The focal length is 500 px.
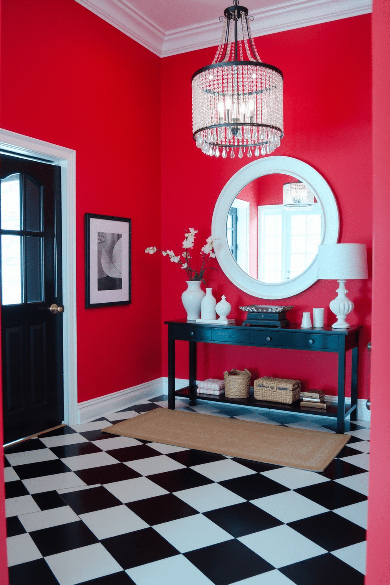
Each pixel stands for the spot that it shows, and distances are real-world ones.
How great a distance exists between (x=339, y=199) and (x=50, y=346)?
8.92 ft

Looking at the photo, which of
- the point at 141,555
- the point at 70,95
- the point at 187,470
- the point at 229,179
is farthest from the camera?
the point at 229,179

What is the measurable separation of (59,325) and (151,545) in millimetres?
2140

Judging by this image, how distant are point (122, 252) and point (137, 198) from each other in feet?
1.96

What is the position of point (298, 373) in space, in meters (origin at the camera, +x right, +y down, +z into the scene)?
(0.95, 0.73, 4.55)

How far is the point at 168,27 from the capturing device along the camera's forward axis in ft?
15.8

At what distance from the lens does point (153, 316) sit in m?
5.16

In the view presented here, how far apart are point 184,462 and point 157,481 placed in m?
0.35

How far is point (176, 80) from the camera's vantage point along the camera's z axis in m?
5.10

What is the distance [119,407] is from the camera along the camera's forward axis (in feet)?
15.1

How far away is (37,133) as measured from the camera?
12.1 ft

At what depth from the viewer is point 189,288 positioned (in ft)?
15.5

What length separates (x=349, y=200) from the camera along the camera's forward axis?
14.1 feet

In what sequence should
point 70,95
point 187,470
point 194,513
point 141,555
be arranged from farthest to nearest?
point 70,95, point 187,470, point 194,513, point 141,555

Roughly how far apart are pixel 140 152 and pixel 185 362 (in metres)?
2.15

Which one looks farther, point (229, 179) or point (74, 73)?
point (229, 179)

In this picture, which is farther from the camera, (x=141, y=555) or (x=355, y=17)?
(x=355, y=17)

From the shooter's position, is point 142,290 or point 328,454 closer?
point 328,454

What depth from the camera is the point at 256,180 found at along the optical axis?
4.66 metres

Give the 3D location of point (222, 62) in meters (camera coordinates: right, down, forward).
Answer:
(0.17, -1.41, 3.07)

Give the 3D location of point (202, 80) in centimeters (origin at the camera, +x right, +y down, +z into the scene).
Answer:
(5, -137, 322)

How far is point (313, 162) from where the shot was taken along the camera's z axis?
175 inches

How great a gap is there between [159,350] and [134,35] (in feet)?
10.1
